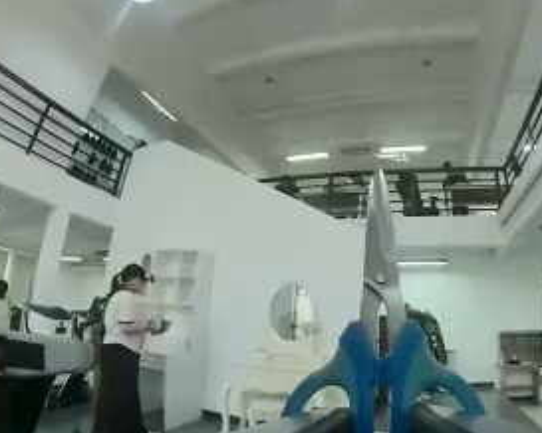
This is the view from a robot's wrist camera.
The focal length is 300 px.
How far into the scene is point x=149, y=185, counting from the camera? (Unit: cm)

469.3

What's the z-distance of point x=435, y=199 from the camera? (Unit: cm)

441.8

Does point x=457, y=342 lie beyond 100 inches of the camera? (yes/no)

Yes.

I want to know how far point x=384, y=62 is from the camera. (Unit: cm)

552.0

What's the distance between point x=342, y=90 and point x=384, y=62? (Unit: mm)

1162

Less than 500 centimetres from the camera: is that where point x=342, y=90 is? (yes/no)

No.

